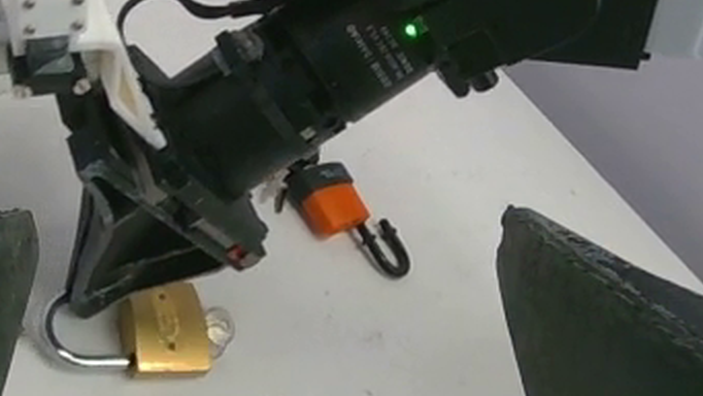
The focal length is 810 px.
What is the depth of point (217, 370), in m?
0.404
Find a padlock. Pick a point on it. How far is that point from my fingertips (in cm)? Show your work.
Where the fingertips would meet: pixel (259, 228), depth ≈ 14.9 cm
Padlock: pixel (172, 337), depth ≈ 37.9 cm
Forward = object depth - fingertip depth = 37.9 - 14.9 = 23.0 cm
Right of the fingertips ≈ -4.1 cm
Down from the fingertips ≈ 7.9 cm
Total distance = √(forward² + right² + down²) = √(23.0² + (-4.1)² + 7.9²) = 24.7 cm
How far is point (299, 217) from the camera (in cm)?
51.1
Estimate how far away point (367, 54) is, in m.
0.294
